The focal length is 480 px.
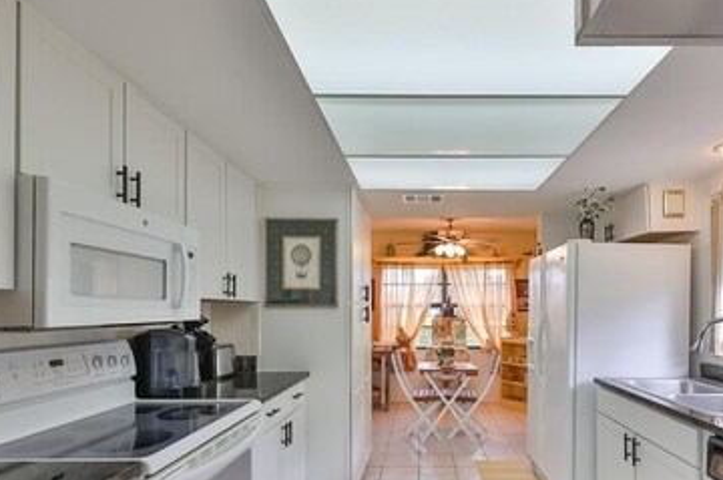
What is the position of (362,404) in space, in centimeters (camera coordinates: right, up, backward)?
(4, -116, -329)

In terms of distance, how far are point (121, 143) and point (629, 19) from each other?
168cm

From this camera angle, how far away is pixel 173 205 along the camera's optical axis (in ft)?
7.17

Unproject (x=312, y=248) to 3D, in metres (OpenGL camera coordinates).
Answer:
(-0.27, -0.07, -3.07)

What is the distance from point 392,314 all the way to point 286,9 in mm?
4841

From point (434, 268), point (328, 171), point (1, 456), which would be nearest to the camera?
point (1, 456)

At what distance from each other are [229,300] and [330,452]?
1.10 m

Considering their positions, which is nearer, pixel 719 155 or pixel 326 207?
pixel 719 155

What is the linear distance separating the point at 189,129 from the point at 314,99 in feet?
2.37

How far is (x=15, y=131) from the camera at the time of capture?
55.2 inches

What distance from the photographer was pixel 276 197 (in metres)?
3.16

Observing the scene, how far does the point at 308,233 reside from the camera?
3.10 metres

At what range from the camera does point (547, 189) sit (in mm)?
3057

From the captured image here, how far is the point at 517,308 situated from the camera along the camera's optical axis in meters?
5.69

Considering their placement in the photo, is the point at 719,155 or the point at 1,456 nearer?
the point at 1,456

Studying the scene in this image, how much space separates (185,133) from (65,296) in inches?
43.5

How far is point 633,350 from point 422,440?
2.22 m

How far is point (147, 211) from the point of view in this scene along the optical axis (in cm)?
189

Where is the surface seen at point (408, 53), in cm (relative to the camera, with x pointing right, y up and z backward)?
(16, 56, -153)

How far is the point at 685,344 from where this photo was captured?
251cm

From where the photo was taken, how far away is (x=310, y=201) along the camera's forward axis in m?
3.12

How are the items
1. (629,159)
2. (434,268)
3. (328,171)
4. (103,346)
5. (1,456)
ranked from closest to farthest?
(1,456) < (103,346) < (629,159) < (328,171) < (434,268)
